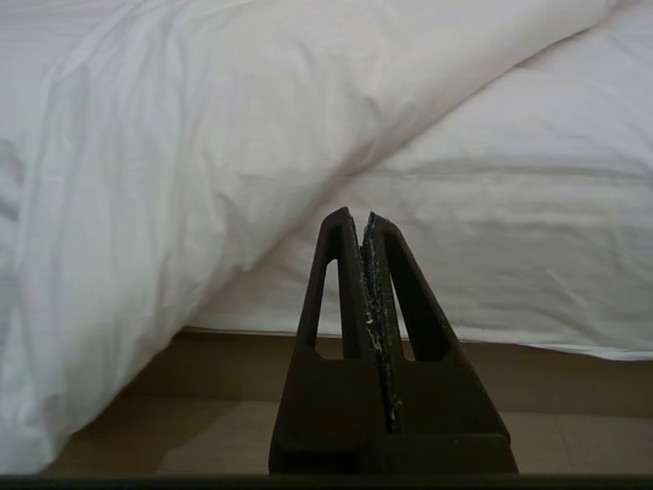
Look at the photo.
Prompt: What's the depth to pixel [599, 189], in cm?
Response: Approximately 37.8 cm

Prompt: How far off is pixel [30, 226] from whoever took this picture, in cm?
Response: Approximately 37.6 cm

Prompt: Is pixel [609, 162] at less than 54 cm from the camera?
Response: Yes

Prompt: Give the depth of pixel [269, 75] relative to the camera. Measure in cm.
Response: Approximately 37.2 cm

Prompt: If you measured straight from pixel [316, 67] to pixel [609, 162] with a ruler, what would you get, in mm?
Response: Approximately 263 mm

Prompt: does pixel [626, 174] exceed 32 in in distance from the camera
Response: No

